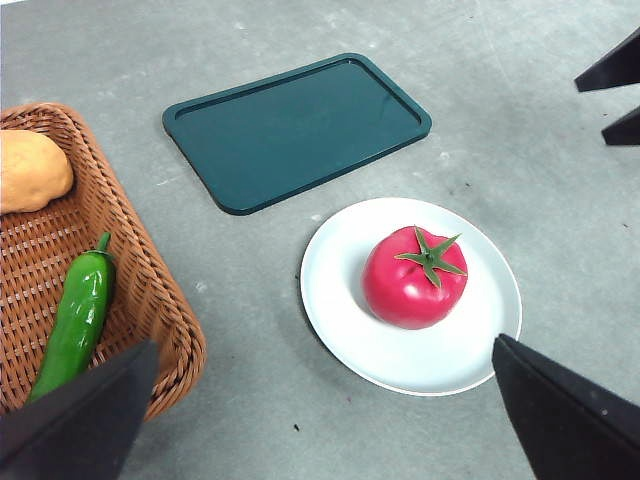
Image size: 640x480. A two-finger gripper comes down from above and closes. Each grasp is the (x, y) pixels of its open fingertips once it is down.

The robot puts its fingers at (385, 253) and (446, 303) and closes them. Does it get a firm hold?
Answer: No

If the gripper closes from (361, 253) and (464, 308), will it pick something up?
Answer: Yes

